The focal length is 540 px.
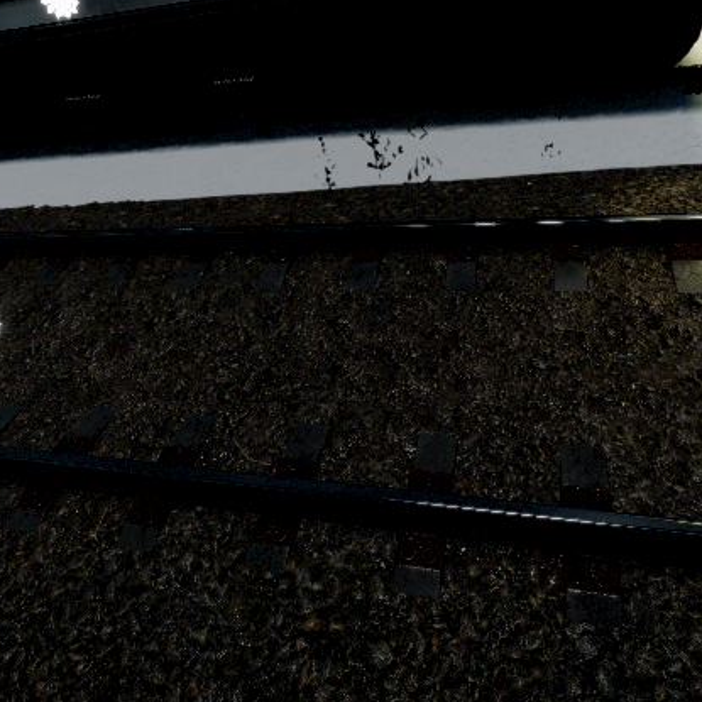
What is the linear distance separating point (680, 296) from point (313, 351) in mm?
2306

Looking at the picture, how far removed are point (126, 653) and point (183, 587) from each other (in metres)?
0.34

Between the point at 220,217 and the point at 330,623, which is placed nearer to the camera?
the point at 330,623

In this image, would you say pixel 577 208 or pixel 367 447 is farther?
pixel 577 208

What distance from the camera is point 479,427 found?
2.92 m

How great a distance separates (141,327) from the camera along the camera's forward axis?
4.11 m

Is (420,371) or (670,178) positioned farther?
(670,178)

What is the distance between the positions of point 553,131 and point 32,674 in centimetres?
518

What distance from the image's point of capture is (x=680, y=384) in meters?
2.81

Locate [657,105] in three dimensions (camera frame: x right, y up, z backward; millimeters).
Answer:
(2787, 2234, -4579)

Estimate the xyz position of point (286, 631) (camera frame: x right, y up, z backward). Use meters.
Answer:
(-0.27, -1.20, -2.50)

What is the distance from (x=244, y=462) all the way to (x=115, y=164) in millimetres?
4605

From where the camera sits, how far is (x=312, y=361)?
11.5 feet

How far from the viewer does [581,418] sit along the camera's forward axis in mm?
2815

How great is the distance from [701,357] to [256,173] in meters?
4.28

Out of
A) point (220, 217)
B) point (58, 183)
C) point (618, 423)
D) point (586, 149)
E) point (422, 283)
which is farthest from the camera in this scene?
point (58, 183)

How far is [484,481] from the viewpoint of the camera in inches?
106

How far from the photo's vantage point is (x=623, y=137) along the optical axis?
14.6 ft

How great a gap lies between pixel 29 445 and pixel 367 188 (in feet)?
10.8

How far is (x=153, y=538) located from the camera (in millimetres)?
2889

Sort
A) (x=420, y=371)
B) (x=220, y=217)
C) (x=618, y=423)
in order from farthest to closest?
(x=220, y=217)
(x=420, y=371)
(x=618, y=423)

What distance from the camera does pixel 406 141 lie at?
16.9 feet

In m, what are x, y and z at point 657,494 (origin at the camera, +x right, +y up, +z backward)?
(1.40, -0.64, -2.47)
